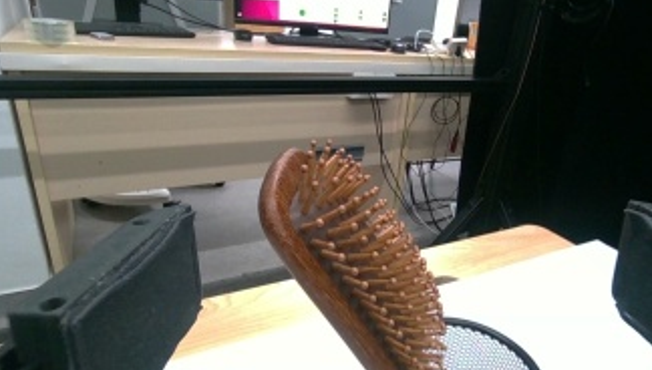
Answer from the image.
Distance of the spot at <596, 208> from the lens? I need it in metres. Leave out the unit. 1.34
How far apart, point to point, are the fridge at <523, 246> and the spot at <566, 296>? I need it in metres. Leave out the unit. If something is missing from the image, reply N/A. N/A
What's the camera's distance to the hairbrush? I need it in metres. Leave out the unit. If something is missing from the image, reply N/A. 0.18
